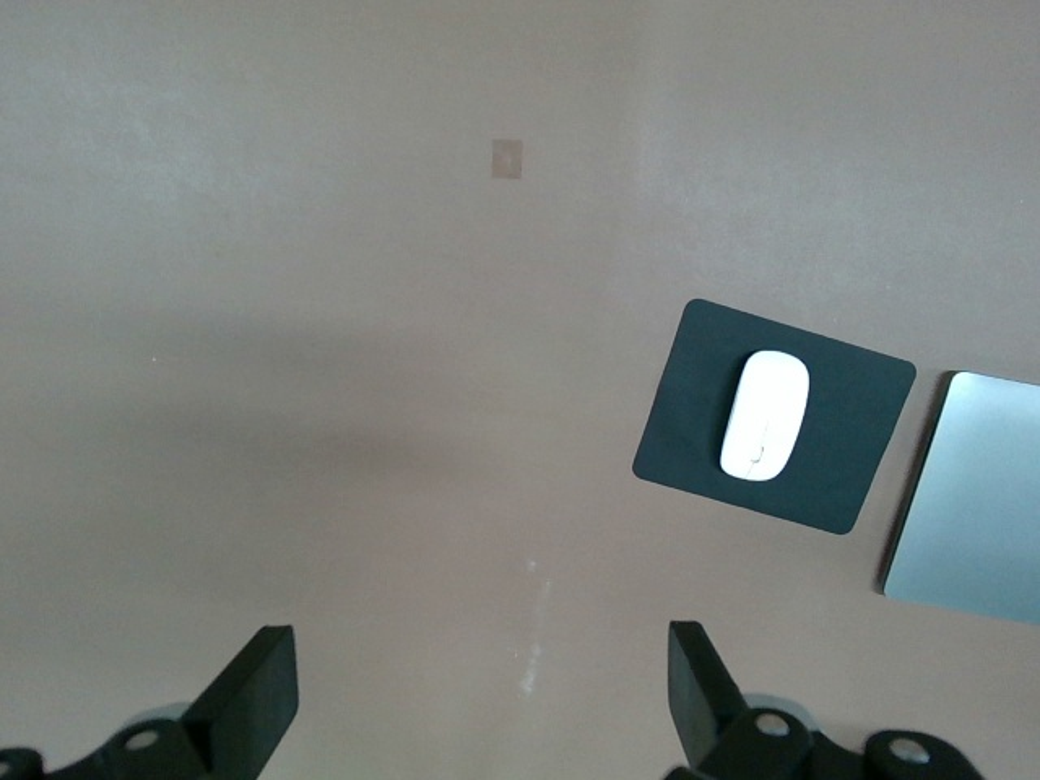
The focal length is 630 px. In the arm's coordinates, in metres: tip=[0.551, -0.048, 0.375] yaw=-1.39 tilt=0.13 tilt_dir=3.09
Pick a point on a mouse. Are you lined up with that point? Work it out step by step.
Mouse: at (771, 398)
Spot straight below the gripper: (525, 376)
Offset right in the image ≈ 0.203 m
Offset up in the image ≈ -0.020 m
Image right, in the arm's axes = (cos(yaw), sin(yaw)) = (cos(-1.39), sin(-1.39)) = (0.180, -0.984)
Image up, in the arm's axes = (-sin(yaw), cos(yaw)) = (0.984, 0.180)
Move = offset right × image right + offset up × image up = 0.203 × (0.180, -0.984) + (-0.020) × (0.984, 0.180) = (0.017, -0.203) m
New position = tip + move = (0.551, -0.048) + (0.017, -0.203) = (0.568, -0.251) m
Distance to move = √(0.017² + (-0.203)²) = 0.204 m
Lined up (within 0.02 m)? 0.204 ≥ 0.02, so no
